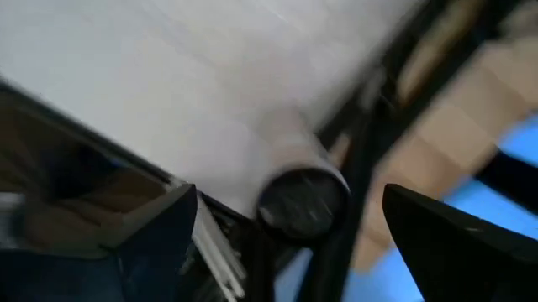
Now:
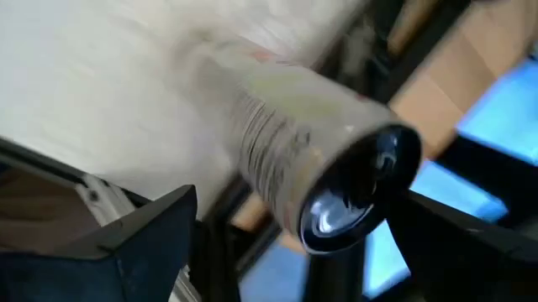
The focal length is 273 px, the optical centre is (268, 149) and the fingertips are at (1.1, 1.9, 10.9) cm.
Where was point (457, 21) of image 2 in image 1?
[467, 61]
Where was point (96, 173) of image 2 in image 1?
[183, 177]
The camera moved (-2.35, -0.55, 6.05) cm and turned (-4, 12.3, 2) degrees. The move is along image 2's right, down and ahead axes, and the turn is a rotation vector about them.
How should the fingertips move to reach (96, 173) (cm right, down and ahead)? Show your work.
Same point in image 1: (183, 177)
Lens distortion: small, but the shift is too small to rely on once the turn is undone
Depth by eye ≈ 22.7 cm
Right of the camera ≈ -14.5 cm
Down from the camera ≈ 2.0 cm
From the fingertips = (right, down, depth) - fingertips = (-14.5, 2.0, 22.7) - (1.1, 1.9, 10.9) = (-15.6, 0.1, 11.8) cm
Between the fingers? no
